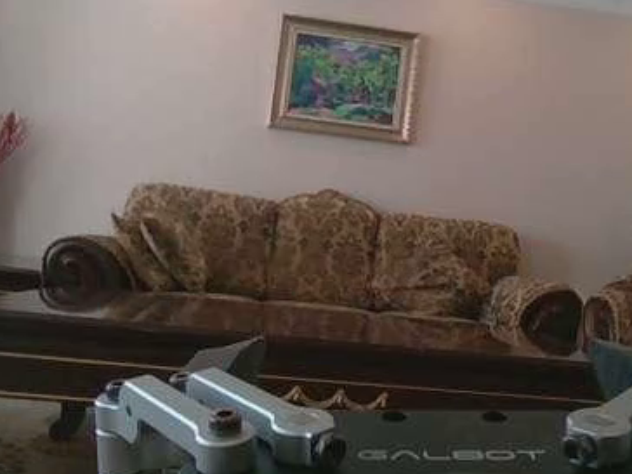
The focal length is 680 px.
(1) As seen in the photo, which lies farther from the camera: the spot at x=59, y=99 or the spot at x=290, y=391?
Solution: Probably the spot at x=59, y=99.
(2) distance camera the spot at x=360, y=6
Solution: Depth: 12.7 feet.
(3) How far does the camera sit from the spot at x=235, y=171?
Solution: I'd estimate 12.6 feet.
(4) Where along the depth axis is the spot at x=349, y=292, counting from the camera?
Solution: It's 11.4 feet away.
(5) Let me know the depth of the spot at x=478, y=146.
Solution: The camera is 12.7 feet from the spot at x=478, y=146.
(6) Does the spot at x=42, y=179 lie beyond 8.7 feet of the camera? (yes/no)
Solution: yes
(7) What's the as-the-crow-flies distance from the spot at x=478, y=146 to the spot at x=360, y=6?
Solution: About 3.5 feet apart.
(8) Tell me how far it is between the spot at x=349, y=292 and the spot at x=235, y=171.
Solution: ~3.2 feet
